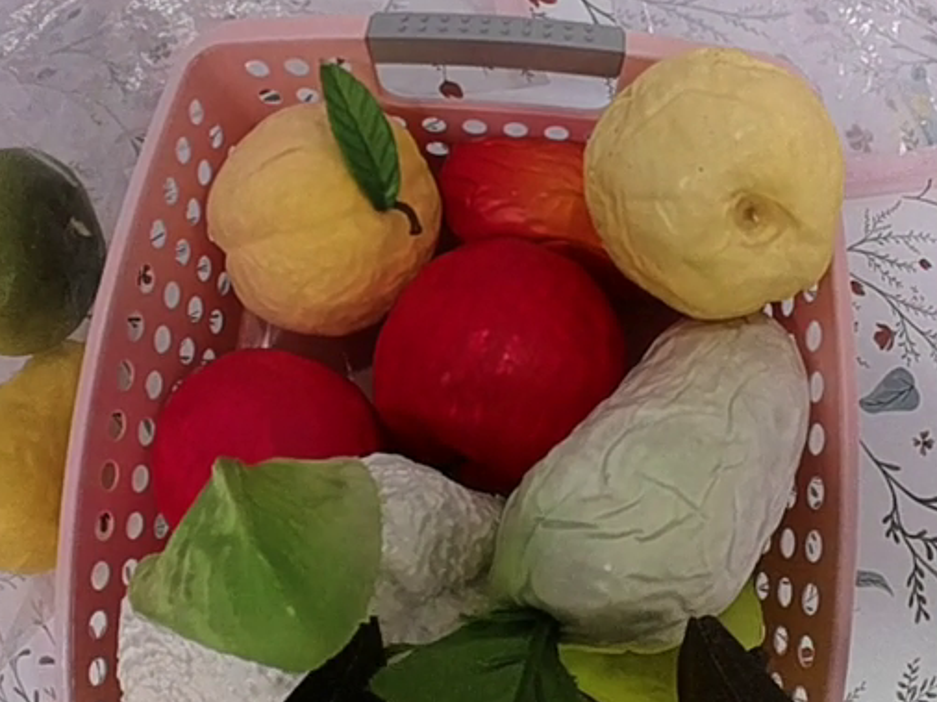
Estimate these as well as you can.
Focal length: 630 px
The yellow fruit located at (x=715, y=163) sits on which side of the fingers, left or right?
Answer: Right.
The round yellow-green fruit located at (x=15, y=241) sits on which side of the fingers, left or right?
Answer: Left.
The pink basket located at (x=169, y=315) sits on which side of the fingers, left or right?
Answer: Left.
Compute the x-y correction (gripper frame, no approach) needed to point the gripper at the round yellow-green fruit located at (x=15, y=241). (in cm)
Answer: 16.2 centimetres left; 4.6 centimetres up.
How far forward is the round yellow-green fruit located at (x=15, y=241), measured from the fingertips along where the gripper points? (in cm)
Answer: 9.0 centimetres.
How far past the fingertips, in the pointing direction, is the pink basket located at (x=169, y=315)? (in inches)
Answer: 4.0 inches.
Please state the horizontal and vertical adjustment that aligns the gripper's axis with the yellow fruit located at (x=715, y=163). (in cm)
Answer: 4.0 centimetres right; 6.4 centimetres up.
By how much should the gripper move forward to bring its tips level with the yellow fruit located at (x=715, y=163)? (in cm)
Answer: 6.7 centimetres.
